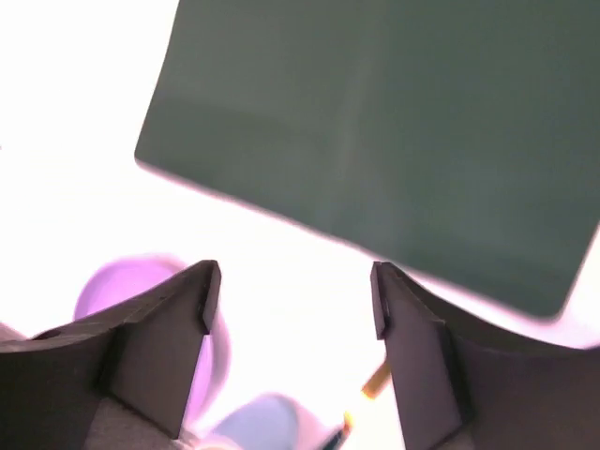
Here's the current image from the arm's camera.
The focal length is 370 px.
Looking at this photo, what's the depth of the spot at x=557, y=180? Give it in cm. 29.2 cm
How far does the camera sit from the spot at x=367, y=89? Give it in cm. 33.4 cm
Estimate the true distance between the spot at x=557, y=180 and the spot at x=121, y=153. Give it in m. 0.445 m
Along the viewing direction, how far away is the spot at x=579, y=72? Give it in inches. 11.1 in
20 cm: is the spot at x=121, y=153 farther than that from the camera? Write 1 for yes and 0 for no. 1
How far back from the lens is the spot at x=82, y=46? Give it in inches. 17.4 in
